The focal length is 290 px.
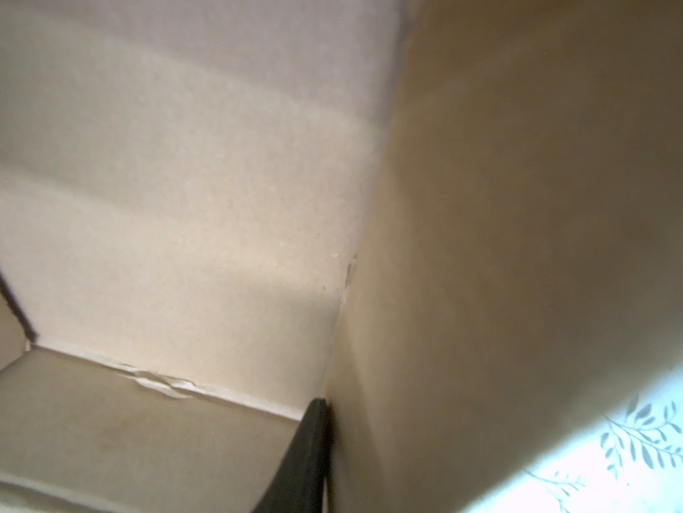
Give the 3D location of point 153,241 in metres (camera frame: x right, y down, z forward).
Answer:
(-0.074, -0.005, 0.117)

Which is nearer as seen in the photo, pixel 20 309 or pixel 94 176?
pixel 94 176

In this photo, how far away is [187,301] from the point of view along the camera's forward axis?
0.13 meters

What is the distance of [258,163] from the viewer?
10.2 centimetres

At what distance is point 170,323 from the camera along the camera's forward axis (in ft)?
0.44

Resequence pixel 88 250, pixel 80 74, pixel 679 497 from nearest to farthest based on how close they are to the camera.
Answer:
pixel 80 74, pixel 88 250, pixel 679 497

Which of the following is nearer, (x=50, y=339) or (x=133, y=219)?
(x=133, y=219)

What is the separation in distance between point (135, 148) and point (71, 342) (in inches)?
3.82

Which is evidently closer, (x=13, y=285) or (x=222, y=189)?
(x=222, y=189)

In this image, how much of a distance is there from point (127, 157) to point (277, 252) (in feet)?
0.20

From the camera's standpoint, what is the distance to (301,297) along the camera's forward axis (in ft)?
0.41

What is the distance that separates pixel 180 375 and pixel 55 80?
119mm

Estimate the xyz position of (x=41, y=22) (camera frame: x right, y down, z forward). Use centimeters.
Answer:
(-9.5, -6.9, 9.4)

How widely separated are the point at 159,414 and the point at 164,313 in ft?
0.15

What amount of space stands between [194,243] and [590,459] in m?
0.24

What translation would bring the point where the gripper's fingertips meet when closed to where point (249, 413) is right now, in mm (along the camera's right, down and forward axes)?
(-51, 24, 52)

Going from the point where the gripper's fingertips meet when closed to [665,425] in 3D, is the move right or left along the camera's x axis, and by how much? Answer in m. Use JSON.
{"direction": "right", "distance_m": 0.195}

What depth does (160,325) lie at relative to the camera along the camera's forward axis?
134 millimetres

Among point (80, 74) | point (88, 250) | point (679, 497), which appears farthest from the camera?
point (679, 497)

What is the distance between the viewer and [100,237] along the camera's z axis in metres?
0.12

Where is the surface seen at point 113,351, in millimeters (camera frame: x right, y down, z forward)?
(-107, 42, 141)

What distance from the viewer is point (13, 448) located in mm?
122

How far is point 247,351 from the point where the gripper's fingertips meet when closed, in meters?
0.07

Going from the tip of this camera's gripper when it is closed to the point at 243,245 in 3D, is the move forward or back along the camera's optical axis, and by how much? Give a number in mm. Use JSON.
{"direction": "forward", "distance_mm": 19}

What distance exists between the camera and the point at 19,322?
13.6cm

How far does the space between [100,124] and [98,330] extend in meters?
0.09

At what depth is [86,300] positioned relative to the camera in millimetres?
131
